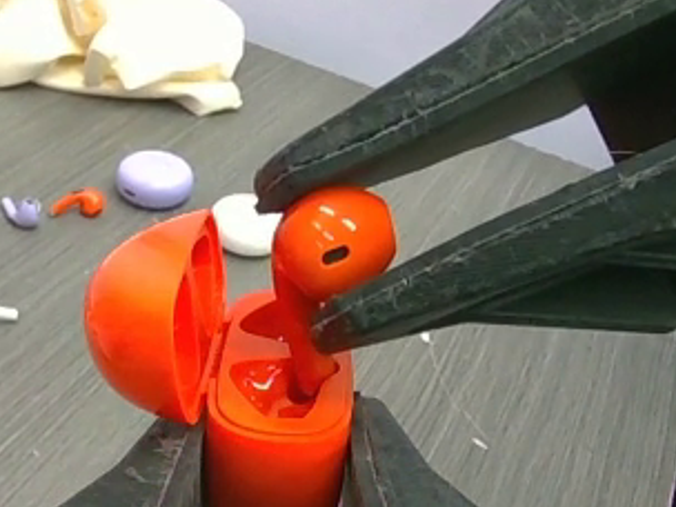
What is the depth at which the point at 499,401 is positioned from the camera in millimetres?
467

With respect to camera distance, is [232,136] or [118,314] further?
[232,136]

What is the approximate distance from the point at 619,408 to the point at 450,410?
0.330 feet

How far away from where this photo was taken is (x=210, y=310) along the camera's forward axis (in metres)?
0.13

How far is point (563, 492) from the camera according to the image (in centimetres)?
42.2

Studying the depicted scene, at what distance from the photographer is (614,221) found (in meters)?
0.11

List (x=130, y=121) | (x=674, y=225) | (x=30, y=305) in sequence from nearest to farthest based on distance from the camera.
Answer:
(x=674, y=225), (x=30, y=305), (x=130, y=121)

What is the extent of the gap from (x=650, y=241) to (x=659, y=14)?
2.7cm

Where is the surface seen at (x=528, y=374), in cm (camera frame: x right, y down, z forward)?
(10.5, 6.8, 49.0)

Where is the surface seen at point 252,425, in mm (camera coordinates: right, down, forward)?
(-11, 23, 112)

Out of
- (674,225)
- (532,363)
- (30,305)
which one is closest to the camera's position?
(674,225)

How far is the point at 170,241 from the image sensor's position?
12.6cm

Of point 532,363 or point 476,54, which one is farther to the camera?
point 532,363

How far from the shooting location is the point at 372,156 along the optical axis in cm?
11.3

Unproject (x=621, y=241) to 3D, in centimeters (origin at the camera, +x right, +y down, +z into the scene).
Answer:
(3.4, -0.1, 10.8)

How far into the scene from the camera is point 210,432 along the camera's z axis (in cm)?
11.7

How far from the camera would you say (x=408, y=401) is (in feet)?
1.48

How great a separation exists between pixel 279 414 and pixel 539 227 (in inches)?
1.68

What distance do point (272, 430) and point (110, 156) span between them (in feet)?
1.66

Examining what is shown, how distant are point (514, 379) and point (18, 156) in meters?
0.34

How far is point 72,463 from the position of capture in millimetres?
374

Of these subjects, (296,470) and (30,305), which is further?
(30,305)

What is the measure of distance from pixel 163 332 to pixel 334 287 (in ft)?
0.07
